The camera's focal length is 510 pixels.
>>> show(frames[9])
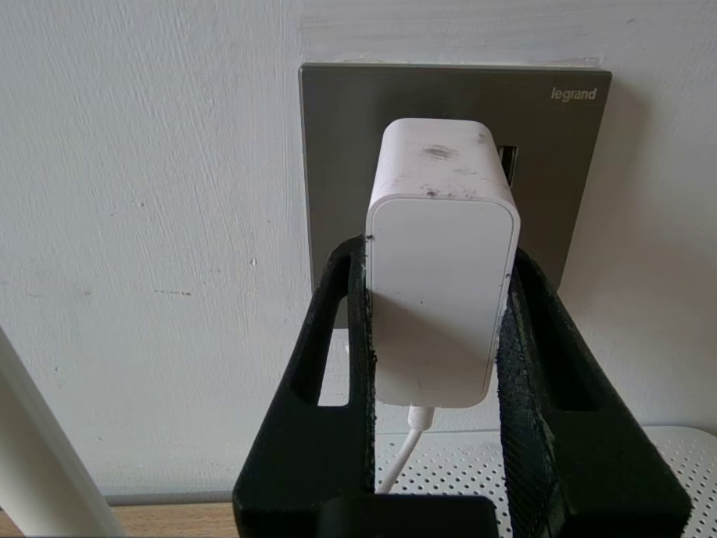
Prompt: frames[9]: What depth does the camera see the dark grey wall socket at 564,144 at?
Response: Around 5.9 inches.

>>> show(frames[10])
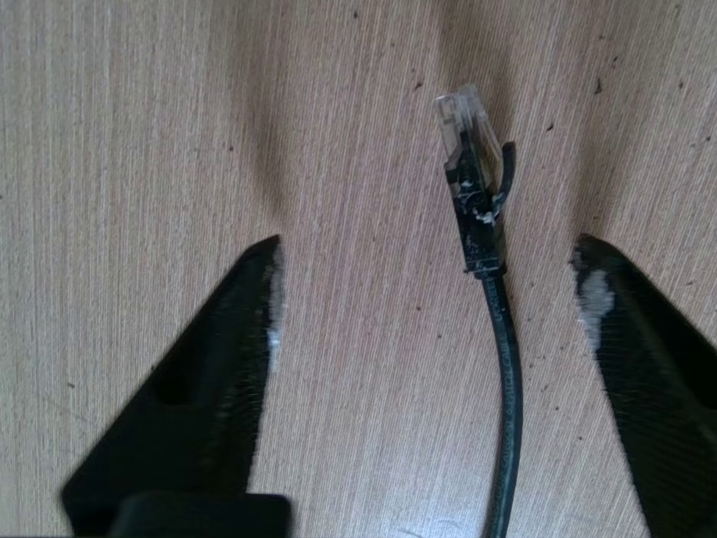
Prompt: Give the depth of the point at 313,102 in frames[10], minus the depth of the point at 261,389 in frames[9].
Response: -4.0 inches.

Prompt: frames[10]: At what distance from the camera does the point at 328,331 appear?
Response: Around 5.2 inches.

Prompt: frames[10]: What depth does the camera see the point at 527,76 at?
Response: Around 4.3 inches.

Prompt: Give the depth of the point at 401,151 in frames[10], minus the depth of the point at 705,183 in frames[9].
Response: -1.9 inches.

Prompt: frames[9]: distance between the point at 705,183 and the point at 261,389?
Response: Around 7.3 inches.

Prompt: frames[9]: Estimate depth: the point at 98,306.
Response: Around 7.6 inches.

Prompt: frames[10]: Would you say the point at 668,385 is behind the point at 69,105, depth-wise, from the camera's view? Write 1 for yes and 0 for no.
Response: 0

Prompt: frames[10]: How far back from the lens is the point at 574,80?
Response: Around 4.2 inches.

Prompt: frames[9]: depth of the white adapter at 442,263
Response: Around 4.1 inches.

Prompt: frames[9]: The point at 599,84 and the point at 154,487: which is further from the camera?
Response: The point at 154,487.

